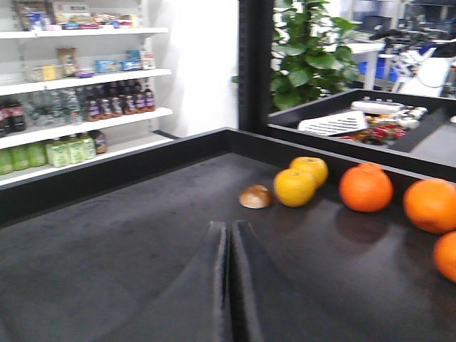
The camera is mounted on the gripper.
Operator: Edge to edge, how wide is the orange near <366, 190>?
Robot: around 9.9 centimetres
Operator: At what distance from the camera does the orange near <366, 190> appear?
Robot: around 68.4 centimetres
